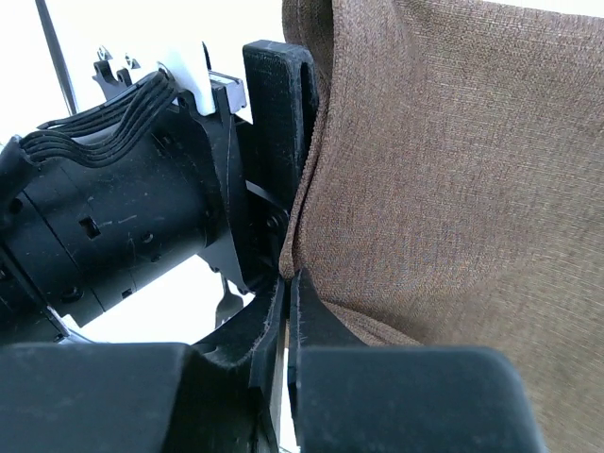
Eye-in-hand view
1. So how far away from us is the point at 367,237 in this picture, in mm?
157 mm or so.
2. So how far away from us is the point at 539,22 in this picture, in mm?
136 mm or so.
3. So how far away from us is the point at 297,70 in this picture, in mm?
106 mm or so.
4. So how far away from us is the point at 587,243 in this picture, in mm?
163 mm or so.
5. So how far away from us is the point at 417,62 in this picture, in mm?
146 mm or so.
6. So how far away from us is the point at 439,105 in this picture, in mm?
150 mm or so.
